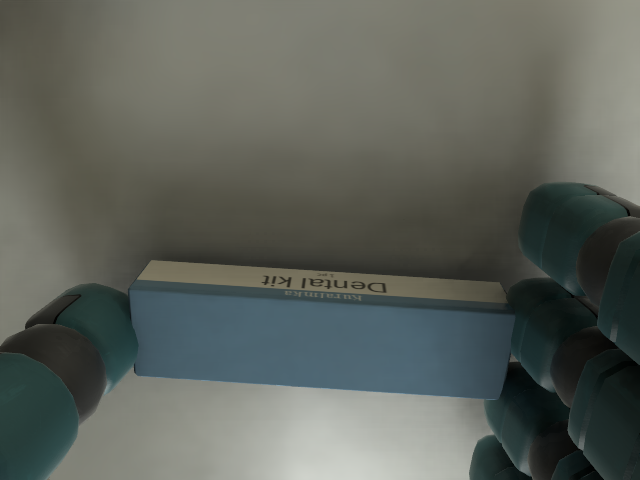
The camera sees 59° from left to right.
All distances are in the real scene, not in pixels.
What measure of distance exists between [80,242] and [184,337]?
0.05m

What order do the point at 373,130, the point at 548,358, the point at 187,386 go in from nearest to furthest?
the point at 548,358
the point at 373,130
the point at 187,386

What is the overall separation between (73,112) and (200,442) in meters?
0.12

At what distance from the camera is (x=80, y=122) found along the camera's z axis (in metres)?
0.17

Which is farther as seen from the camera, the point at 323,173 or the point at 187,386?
the point at 187,386

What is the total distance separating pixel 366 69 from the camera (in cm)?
16.0

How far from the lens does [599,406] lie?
0.12 meters

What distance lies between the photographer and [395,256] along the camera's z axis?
0.18 meters

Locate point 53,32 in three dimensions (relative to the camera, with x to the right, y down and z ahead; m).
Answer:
(-0.075, -0.058, 0.159)

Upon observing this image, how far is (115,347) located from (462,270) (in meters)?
0.11

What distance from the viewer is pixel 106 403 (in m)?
0.21

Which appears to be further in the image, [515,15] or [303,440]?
[303,440]

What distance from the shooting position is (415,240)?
178 mm

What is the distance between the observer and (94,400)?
0.470 feet

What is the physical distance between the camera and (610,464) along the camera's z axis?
11.7cm

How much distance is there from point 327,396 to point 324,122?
9.7cm

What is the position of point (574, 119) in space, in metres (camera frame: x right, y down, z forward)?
(0.073, -0.034, 0.163)

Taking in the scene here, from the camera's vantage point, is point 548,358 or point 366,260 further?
point 366,260

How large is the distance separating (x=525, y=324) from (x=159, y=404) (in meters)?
0.13

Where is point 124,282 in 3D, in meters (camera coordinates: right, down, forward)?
(-0.065, 0.014, 0.188)

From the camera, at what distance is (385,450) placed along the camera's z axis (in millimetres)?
209

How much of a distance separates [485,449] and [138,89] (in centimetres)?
15.3

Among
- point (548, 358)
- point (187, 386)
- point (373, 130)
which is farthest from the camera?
point (187, 386)
